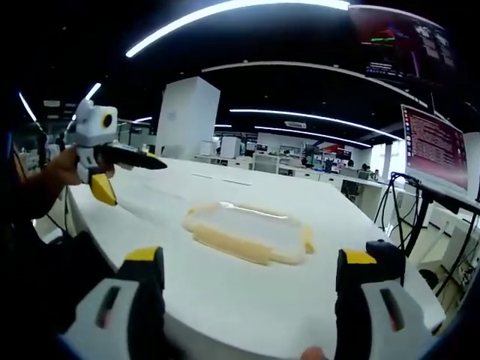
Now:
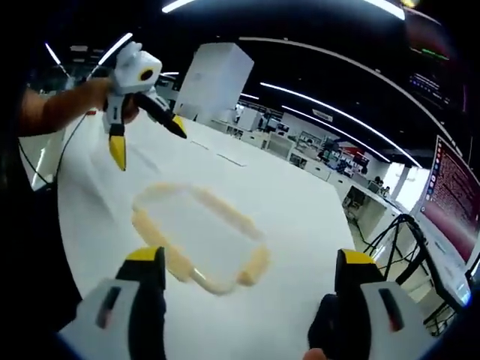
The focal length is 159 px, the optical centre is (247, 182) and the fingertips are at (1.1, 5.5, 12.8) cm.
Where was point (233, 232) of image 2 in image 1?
[279, 225]
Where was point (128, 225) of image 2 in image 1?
[192, 242]
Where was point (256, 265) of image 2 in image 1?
[309, 239]
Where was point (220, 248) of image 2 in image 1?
[277, 236]
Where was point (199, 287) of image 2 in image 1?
[280, 264]
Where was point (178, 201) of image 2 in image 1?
[225, 214]
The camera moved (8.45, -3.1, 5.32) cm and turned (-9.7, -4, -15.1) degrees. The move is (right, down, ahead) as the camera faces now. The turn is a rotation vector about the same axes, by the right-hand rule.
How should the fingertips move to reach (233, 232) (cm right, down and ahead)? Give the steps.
In image 1: (279, 225)
Lens distortion: small
Corrected for the turn = (279, 225) rotated by (9.7, 4, 15.1) degrees = (281, 206)
Parallax in x = 281 - 233 = 48 px
Pixels from centre = 281 - 247 = 34 px
Depth = (focal length · move right - pixels from centre · move ahead) / parallax = (159 · 8.45 - 34 · 5.32) / 48 = (1343.55 - 180.88) / 48 = 1162.67 / 48 = 24.2 cm
Right of the camera ≈ -2.2 cm
Down from the camera ≈ 7.9 cm
Offset = (right, down, depth) - fingertips = (-2.2, 7.9, 24.2) - (1.1, 5.5, 12.8) = (-3.3, 2.4, 11.4) cm
Would the fingertips close on that exact spot? no
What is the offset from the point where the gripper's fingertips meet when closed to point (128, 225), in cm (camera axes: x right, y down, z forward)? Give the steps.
In image 1: (192, 242)
Lens distortion: too large to triangulate
Depth ≈ 16.5 cm
Right of the camera ≈ -16.2 cm
Down from the camera ≈ 5.9 cm
Offset = (right, down, depth) - fingertips = (-16.2, 5.9, 16.5) - (1.1, 5.5, 12.8) = (-17.3, 0.4, 3.7) cm
Would the fingertips close on that exact spot? no
